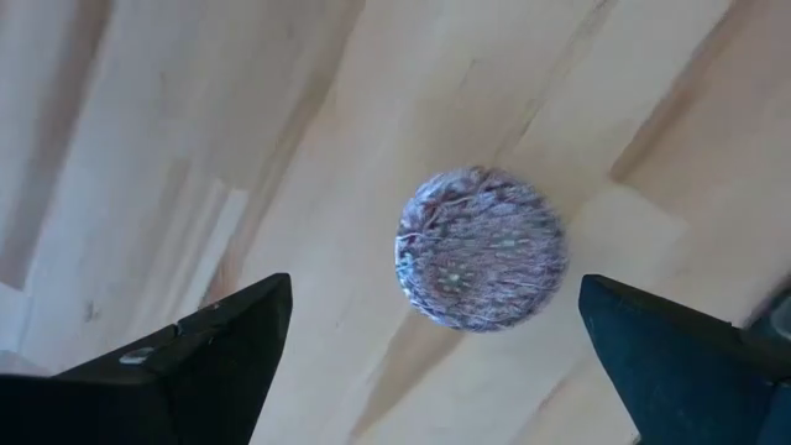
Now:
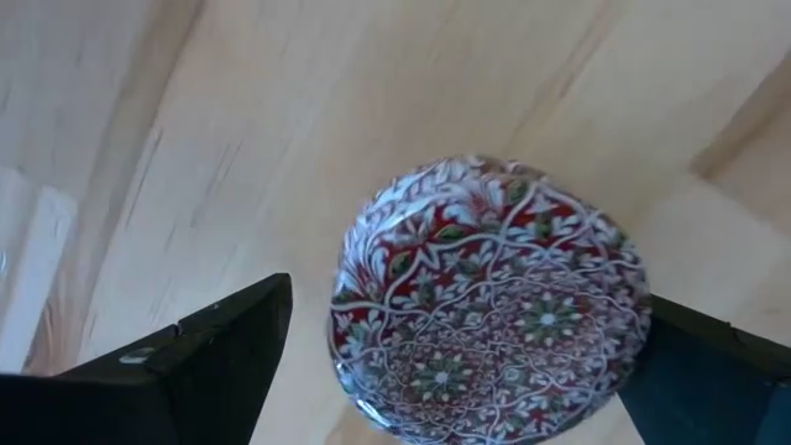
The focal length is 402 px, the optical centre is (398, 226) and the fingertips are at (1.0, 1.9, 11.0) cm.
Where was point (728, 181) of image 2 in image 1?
[636, 182]
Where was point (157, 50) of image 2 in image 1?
[300, 117]
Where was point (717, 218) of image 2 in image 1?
[632, 208]
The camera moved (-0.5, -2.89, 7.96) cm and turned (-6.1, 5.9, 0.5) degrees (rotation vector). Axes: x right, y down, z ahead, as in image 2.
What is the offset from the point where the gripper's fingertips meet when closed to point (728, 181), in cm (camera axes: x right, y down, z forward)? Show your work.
Same point in image 1: (636, 182)
Lens distortion: small
Without the rotation = (636, 182) rotated by (6.1, -5.9, -0.5) degrees = (586, 140)
Parallax in x = 586 − 728 = -142 px
Pixels from centre = 586 − 398 = 188 px
Depth = (focal length × move right − pixels from centre × move ahead) / parallax = (402 × (-0.5) − 188 × 7.96) / (-142) = (-201 − 1496.48) / (-142) = -1697.48 / (-142) = 12.0 cm
Right of the camera ≈ 10.0 cm
Down from the camera ≈ -1.4 cm
Offset = (right, down, depth) − fingertips = (10.0, -1.4, 12.0) − (1.0, 1.9, 11.0) = (9.0, -3.3, 1.0) cm
Between the fingers? no
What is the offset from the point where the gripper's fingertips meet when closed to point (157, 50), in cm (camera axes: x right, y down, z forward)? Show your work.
Same point in image 1: (300, 117)
Lens distortion: small
Without the rotation = (300, 117) rotated by (6.1, -5.9, -0.5) degrees = (249, 66)
Parallax in x = 249 − 157 = 92 px
Pixels from centre = 249 − 398 = -149 px
Depth = (focal length × move right − pixels from centre × move ahead) / parallax = (402 × (-0.5) − (-149) × 7.96) / 92 = (-201 − (-1186.04)) / 92 = 985.04 / 92 = 10.7 cm
Right of the camera = (x − centre x) × depth / focal length = (157 − 398) × 10.7 / 402 = -6.4 cm
Down from the camera = (y − centre y) × depth / focal length = (50 − 226) × 10.7 / 402 = -4.7 cm
Offset = (right, down, depth) − fingertips = (-6.4, -4.7, 10.7) − (1.0, 1.9, 11.0) = (-7.4, -6.6, -0.3) cm
Between the fingers? no
